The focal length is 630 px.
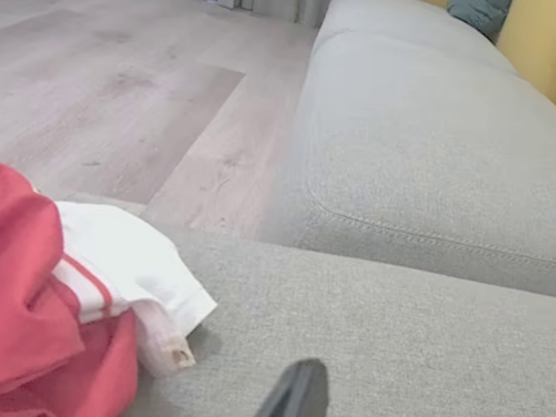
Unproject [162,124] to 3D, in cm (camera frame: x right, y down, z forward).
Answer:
(-28.0, -20.8, 180.9)

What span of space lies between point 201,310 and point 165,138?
1429mm

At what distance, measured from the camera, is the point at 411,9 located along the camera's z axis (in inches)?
88.58

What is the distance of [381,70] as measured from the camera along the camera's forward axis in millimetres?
1156

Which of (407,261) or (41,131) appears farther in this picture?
(41,131)

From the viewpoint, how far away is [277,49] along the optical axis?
118.58 inches

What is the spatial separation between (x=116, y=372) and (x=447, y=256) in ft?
1.425

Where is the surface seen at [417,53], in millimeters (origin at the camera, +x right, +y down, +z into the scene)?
(304, -338, 1414)

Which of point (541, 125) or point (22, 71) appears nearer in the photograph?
point (541, 125)

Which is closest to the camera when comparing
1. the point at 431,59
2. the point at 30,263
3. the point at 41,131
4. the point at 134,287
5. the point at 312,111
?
the point at 30,263

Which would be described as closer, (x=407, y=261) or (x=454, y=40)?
(x=407, y=261)

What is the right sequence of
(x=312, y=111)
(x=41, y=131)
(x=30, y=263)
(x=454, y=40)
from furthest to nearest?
(x=454, y=40), (x=41, y=131), (x=312, y=111), (x=30, y=263)

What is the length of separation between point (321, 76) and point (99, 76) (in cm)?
108.7

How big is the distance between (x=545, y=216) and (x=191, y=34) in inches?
96.23

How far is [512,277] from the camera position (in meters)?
0.620

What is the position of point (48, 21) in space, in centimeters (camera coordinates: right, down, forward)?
(-76.7, -63.3, 258.8)

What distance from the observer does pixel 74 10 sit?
2.844 metres

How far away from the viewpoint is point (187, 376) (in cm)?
30.9

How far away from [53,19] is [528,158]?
217.1cm

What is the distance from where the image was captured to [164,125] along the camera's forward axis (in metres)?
1.808

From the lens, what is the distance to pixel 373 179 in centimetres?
68.9

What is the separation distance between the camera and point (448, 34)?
1.926m

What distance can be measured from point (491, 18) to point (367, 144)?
180.4 centimetres
